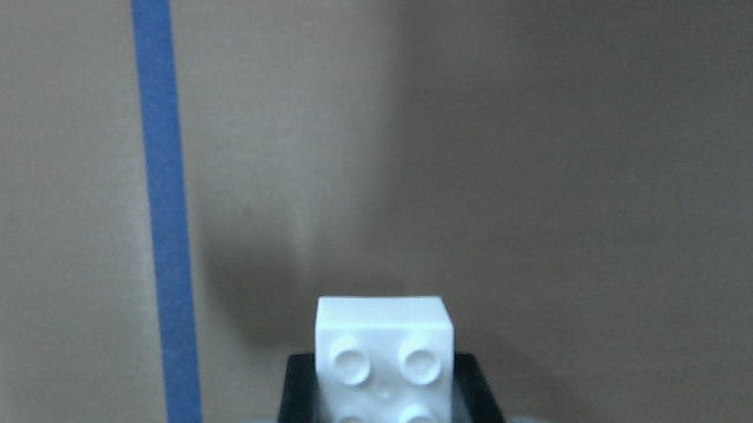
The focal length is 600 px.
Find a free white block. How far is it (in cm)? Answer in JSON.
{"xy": [382, 348], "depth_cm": 13.9}
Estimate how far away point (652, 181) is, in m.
0.17
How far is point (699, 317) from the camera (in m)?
0.17
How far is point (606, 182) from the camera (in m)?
0.17
